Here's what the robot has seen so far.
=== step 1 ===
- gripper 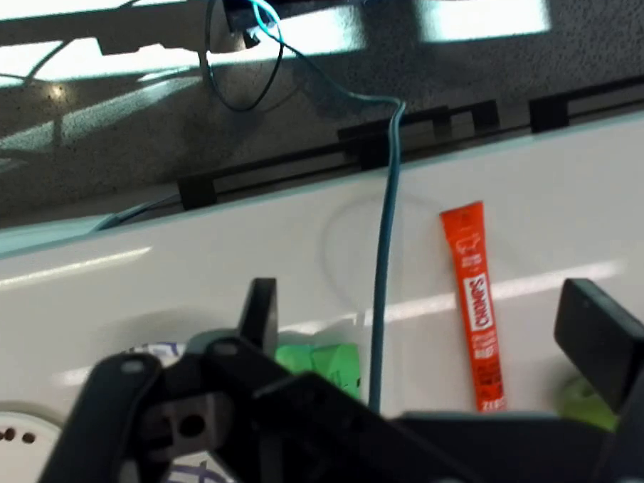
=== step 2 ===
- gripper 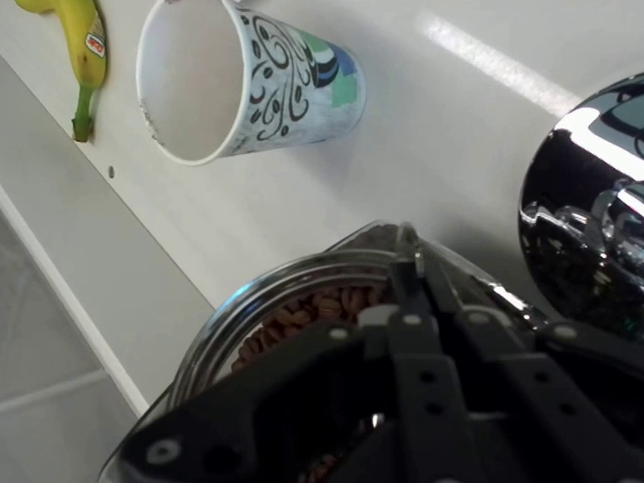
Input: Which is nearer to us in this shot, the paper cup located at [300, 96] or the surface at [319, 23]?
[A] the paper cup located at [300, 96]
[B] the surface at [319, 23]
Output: [A]
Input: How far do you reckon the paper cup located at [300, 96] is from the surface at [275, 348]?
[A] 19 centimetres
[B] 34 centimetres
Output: [A]
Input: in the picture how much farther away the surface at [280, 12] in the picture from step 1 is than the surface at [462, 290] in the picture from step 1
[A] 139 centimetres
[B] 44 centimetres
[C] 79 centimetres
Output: [C]
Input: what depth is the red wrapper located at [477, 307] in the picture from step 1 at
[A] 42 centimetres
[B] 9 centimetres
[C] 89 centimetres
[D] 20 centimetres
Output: [A]
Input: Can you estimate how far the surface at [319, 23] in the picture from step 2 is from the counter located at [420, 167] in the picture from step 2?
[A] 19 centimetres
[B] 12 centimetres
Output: [B]
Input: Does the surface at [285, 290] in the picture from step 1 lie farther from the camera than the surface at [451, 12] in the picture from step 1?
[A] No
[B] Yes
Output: [A]
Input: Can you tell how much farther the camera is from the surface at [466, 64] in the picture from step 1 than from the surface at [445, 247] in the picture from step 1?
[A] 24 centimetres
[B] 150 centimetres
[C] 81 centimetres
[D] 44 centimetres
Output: [C]
